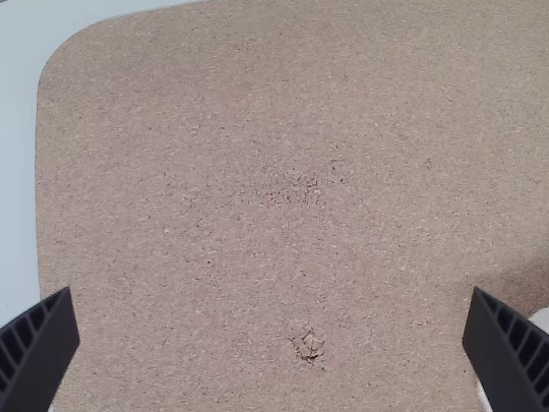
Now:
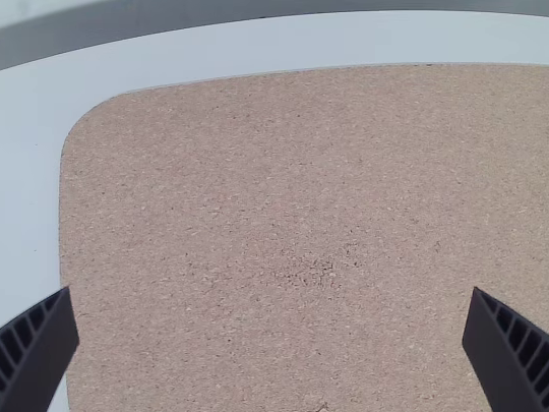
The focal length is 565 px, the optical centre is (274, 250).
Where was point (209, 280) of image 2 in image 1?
[188, 200]
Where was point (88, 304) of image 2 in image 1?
[64, 231]
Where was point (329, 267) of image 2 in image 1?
[314, 183]
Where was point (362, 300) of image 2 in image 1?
[349, 218]
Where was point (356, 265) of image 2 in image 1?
[342, 181]
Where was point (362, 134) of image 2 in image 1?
[347, 51]
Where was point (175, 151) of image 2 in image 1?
[153, 72]
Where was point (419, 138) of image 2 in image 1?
[407, 56]
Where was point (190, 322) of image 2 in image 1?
[168, 245]
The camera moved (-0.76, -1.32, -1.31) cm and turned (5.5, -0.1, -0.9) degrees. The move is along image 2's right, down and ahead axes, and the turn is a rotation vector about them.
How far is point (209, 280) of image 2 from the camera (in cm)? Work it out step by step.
Same point in image 1: (188, 200)
Lens distortion: small
Corrected for the turn = (188, 200) rotated by (-5.5, 0.1, 0.9) degrees = (190, 253)
Parallax in y = 253 - 280 = -27 px
Pixels from centre = 253 - 250 = 3 px
Depth = (focal length × move down - pixels from centre × move ahead) / parallax = (565 × (-1.32) - 3 × (-1.31)) / (-27) = (-745.8 - (-3.93)) / (-27) = -741.87 / (-27) = 27.5 cm
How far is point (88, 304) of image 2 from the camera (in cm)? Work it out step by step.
Same point in image 1: (64, 231)
Lens distortion: too large to triangulate
Estimated depth ≈ 26.1 cm
